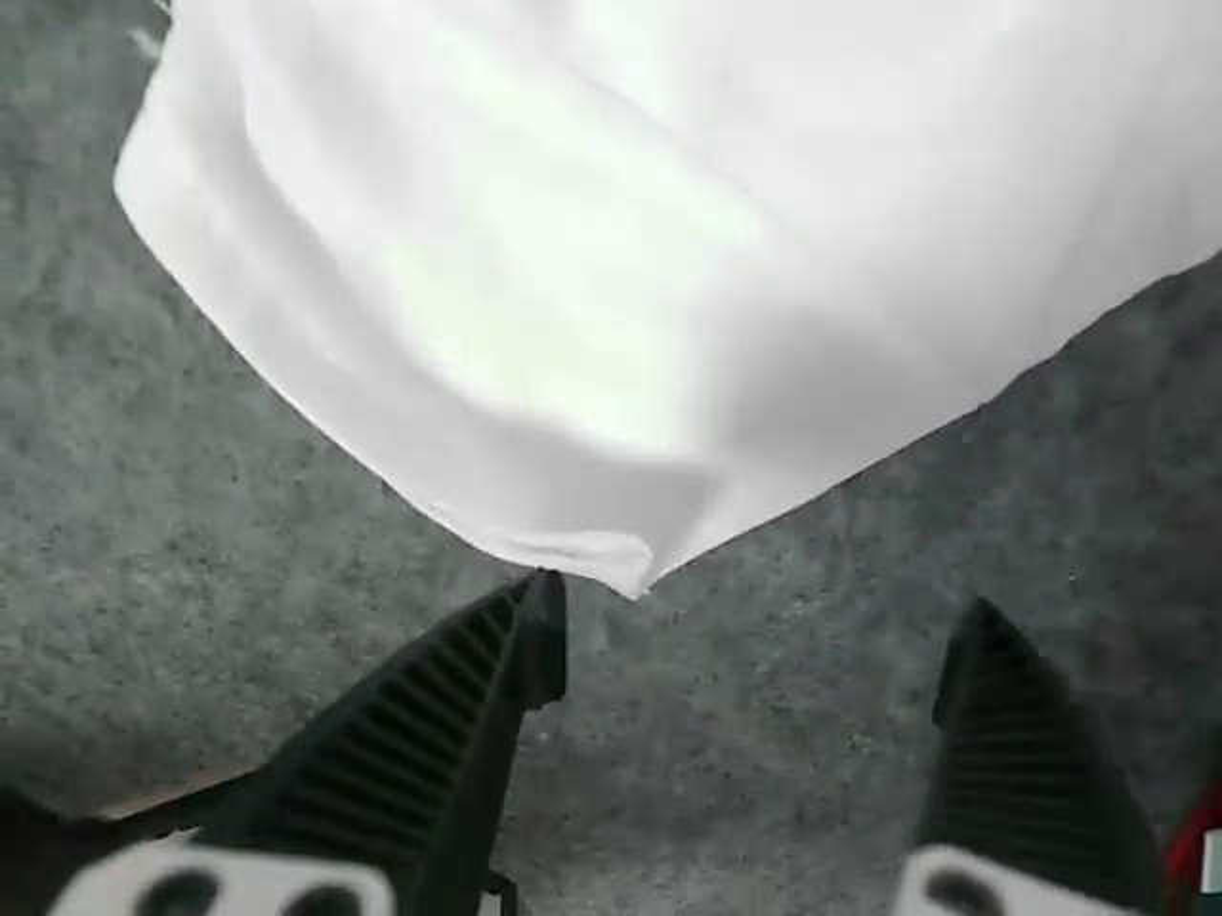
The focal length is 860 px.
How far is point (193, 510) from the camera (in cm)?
17.7
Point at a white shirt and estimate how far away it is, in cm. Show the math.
Position in the image: (611, 289)
Endpoints: (191, 299), (1129, 299)
Size in the image = 1129 - 191 = 938 px
Actual size ≈ 16.7 cm
Distance from the camera = focal length * actual size / size in the image = 860 * 16.7 / 938 = 15.3 cm
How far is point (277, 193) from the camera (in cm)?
14.7
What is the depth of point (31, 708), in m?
0.205
